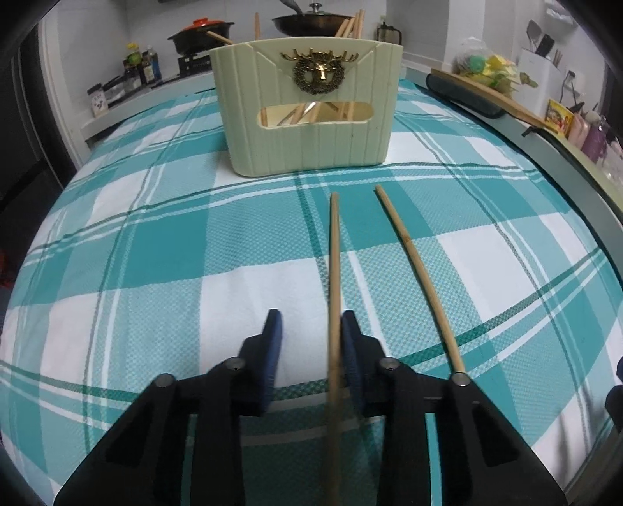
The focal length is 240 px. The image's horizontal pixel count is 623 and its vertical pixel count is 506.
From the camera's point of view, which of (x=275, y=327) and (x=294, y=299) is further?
(x=294, y=299)

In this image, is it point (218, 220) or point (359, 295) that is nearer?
point (359, 295)

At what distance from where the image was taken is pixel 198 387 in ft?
0.228

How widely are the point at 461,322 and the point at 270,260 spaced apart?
4.96 inches

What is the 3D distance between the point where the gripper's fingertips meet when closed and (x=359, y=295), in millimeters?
32

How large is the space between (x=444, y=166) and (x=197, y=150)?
0.963 ft

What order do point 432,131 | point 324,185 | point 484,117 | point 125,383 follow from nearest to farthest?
point 125,383
point 324,185
point 432,131
point 484,117

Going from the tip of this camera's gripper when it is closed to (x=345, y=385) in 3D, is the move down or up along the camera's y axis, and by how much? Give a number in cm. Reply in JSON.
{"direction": "down", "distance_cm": 2.7}

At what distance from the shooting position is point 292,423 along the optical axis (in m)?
0.092

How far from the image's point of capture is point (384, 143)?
204mm

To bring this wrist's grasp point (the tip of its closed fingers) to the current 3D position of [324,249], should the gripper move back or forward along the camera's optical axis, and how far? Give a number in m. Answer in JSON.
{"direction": "forward", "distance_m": 0.026}

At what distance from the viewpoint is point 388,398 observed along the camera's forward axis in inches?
2.56

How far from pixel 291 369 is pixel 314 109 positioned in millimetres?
187

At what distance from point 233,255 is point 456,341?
5.86 inches

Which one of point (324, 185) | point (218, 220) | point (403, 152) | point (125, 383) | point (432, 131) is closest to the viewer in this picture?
point (125, 383)

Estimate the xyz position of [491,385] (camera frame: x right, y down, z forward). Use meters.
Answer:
(0.105, 0.073, 0.094)

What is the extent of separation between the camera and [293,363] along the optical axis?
11.1 centimetres

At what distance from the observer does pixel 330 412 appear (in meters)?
0.095

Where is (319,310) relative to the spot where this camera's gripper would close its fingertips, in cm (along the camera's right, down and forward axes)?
(0.6, -0.6, -0.1)

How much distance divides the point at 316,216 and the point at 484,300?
0.134m

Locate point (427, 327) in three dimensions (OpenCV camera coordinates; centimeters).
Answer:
(6.7, 3.9, 12.1)

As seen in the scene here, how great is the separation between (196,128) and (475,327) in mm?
420

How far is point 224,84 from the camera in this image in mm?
140

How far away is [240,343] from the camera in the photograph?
0.118m

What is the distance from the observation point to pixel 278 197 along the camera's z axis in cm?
18.9

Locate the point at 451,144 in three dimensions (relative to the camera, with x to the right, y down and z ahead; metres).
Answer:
(0.197, -0.158, 0.266)
